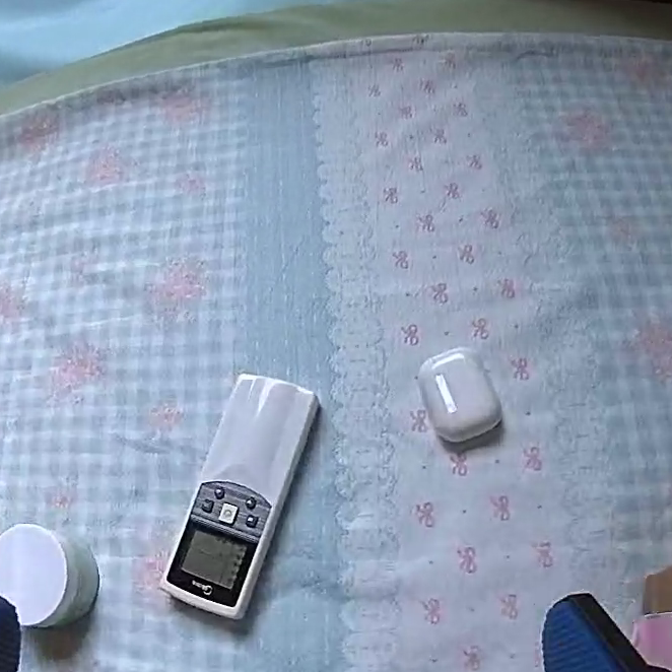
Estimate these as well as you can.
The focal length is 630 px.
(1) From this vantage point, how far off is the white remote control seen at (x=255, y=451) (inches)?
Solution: Approximately 16 in
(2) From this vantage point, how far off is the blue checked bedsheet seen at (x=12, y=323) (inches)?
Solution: Approximately 20 in
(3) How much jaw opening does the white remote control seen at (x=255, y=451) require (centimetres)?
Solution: Approximately 6 cm
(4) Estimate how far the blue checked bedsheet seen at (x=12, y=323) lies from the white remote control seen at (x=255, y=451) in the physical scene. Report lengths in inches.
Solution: Approximately 10 in
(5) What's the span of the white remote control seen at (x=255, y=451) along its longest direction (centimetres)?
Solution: Approximately 16 cm
